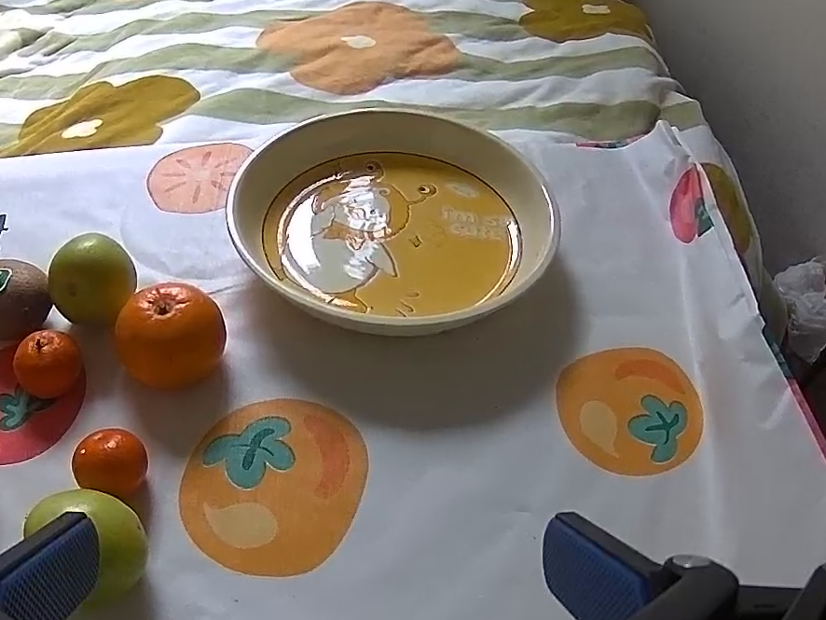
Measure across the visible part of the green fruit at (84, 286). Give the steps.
Real span ≈ 5.2 cm
Edges: (64, 316), (115, 241)
Apparent span = √((115 − 64)² + (316 − 241)²) = 91 px
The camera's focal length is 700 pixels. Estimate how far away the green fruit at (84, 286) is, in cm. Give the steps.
Distance = focal length × real span / apparent span = 700 × 5.2 / 91 = 40.0 cm
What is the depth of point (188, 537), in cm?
32.0
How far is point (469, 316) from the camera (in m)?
0.353
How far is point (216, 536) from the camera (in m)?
0.321
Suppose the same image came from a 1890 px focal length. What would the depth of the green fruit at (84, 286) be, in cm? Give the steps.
Distance = focal length × real span / apparent span = 1890 × 5.2 / 91 = 108.0 cm
